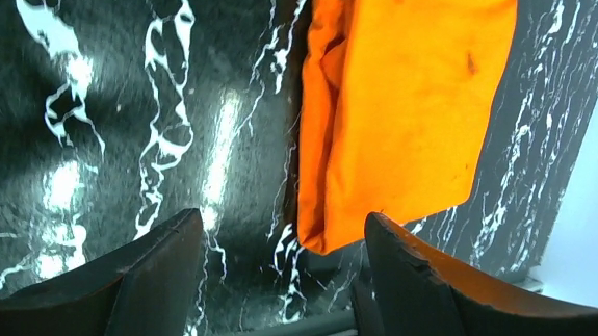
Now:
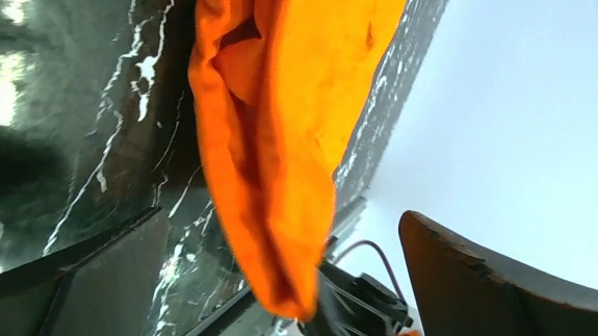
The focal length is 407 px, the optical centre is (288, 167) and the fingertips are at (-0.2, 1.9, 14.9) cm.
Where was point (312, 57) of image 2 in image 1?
[398, 65]
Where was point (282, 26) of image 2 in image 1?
[354, 29]
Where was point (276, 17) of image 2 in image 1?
[351, 25]
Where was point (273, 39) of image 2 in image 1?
[349, 39]
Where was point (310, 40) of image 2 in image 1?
[392, 50]
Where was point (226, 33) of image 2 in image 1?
[327, 43]
